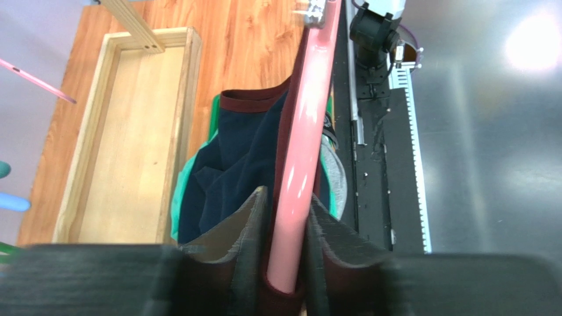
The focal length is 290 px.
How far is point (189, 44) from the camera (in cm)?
66.9
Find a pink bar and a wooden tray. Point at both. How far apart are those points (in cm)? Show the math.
Pink bar: pixel (299, 171), depth ≈ 11.7 cm
Wooden tray: pixel (129, 158), depth ≈ 64.6 cm
Offset across the image ≈ 36.0 cm
Depth offset = 64.6 − 11.7 = 52.9 cm
Total distance = √(offset across the image² + depth offset²) = √(36.0² + 52.9²) = 64.0 cm
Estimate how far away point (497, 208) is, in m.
0.522
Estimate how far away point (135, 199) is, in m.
0.615
